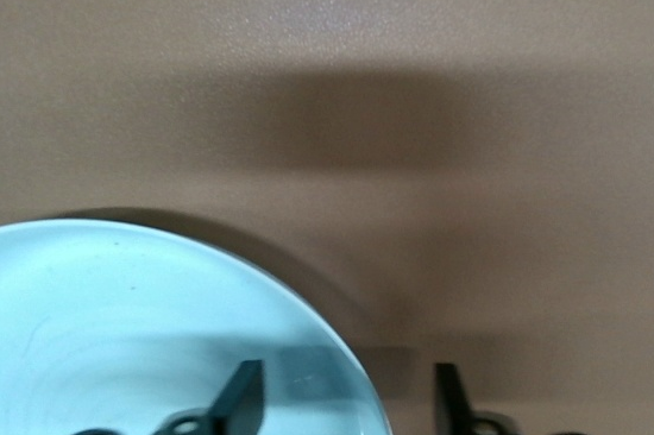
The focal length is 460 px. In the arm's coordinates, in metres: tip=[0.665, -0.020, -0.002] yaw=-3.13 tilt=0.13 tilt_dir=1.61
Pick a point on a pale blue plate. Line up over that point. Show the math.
Pale blue plate: pixel (130, 321)
Spot straight below the gripper: (352, 386)
Gap right in the picture ≈ -0.075 m
Gap up in the picture ≈ 0.027 m
Picture right, in the arm's axes = (cos(yaw), sin(yaw)) = (cos(-3.13), sin(-3.13)) = (-1.000, -0.012)
Picture up, in the arm's axes = (-sin(yaw), cos(yaw)) = (0.012, -1.000)
Move = gap right × picture right + gap up × picture up = -0.075 × (-1.000, -0.012) + 0.027 × (0.012, -1.000) = (0.075, -0.026) m
Target = tip + move = (0.665, -0.020) + (0.075, -0.026) = (0.740, -0.046) m
Distance to move = √(0.075² + (-0.026)²) = 0.079 m
Lined up before moving (within 0.02 m)? 0.079 ≥ 0.02, so no
